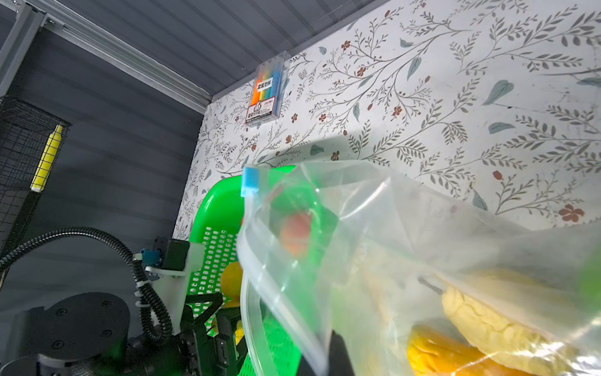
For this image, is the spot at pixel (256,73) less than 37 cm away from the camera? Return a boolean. false
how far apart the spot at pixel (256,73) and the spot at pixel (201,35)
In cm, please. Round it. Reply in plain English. They're about 14 cm apart.
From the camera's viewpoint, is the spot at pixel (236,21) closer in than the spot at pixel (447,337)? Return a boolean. false
